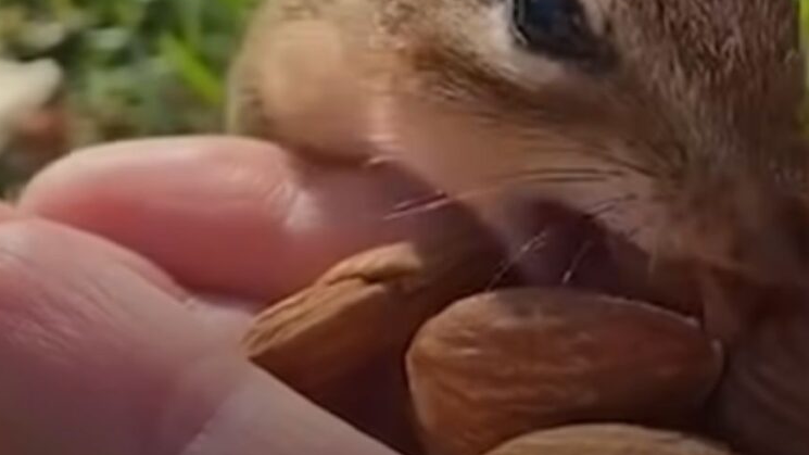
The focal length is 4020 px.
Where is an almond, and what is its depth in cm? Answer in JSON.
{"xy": [551, 367], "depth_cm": 29.7}
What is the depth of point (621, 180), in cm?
29.3
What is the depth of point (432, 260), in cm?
30.9
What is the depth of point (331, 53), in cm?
32.2
